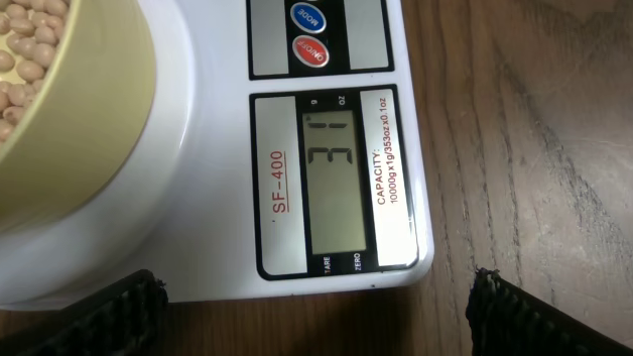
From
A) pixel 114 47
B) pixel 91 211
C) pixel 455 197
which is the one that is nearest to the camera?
pixel 114 47

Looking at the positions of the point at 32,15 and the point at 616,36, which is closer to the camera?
the point at 32,15

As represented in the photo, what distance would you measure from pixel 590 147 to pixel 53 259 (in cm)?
20.0

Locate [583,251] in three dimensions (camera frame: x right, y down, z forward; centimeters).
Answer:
(10.0, 2.8, 12.1)

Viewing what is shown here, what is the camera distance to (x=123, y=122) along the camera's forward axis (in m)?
0.098

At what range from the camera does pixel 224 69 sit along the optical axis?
0.413 ft

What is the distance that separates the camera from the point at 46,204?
0.089m

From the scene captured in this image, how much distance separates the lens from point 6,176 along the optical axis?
7.0 cm

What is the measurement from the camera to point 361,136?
121 millimetres

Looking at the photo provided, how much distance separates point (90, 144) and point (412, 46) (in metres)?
0.126

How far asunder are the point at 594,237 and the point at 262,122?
132mm

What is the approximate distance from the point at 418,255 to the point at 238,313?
2.90 inches

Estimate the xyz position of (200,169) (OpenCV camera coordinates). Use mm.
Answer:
(-42, -3, 119)

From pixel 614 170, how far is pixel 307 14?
134mm

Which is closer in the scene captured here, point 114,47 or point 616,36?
point 114,47

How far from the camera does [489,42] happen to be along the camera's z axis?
0.455 ft

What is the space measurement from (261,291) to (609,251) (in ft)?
0.421

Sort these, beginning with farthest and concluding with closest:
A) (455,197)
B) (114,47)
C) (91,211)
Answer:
(455,197) > (91,211) > (114,47)

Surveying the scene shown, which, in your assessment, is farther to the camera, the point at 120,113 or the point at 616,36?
the point at 616,36

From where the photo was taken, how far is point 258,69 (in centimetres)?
12.6

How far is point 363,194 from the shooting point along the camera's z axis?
117 mm

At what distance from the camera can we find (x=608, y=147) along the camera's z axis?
126mm

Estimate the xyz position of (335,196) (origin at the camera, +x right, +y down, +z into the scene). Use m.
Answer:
(0.007, 0.006, 0.117)
